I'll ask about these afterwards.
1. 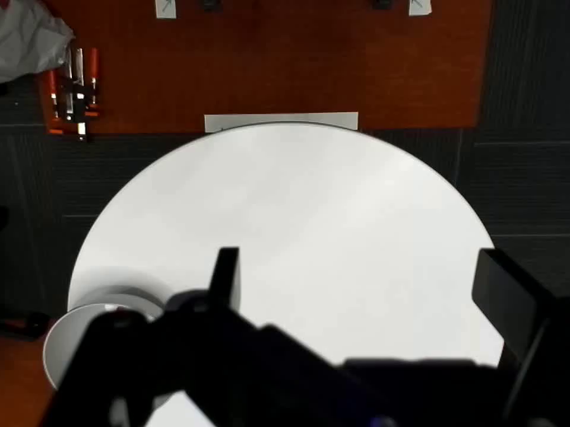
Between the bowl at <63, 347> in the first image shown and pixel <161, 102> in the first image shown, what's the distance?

Roughly 86 cm in a straight line.

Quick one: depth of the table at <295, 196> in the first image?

54 cm.

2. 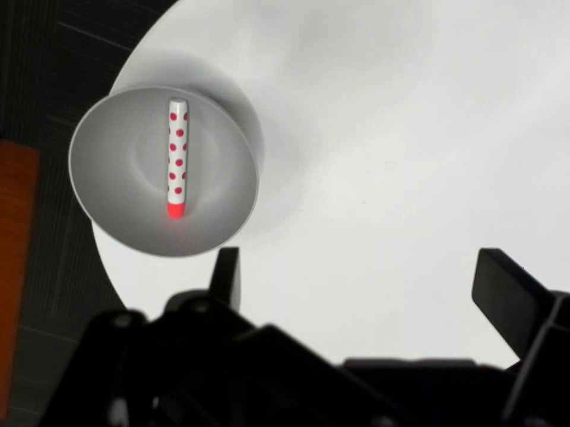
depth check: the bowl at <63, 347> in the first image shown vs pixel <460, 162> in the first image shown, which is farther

Pixel <460, 162> in the first image shown is deeper.

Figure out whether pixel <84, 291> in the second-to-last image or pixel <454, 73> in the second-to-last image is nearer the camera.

Pixel <84, 291> in the second-to-last image is in front.

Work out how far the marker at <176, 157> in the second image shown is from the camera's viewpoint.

About 42 cm from the camera.

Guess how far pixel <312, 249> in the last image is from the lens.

Its depth is about 51 cm.

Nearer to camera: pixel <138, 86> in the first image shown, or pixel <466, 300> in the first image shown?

Pixel <466, 300> in the first image shown is in front.

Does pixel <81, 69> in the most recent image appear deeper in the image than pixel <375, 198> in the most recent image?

Yes.

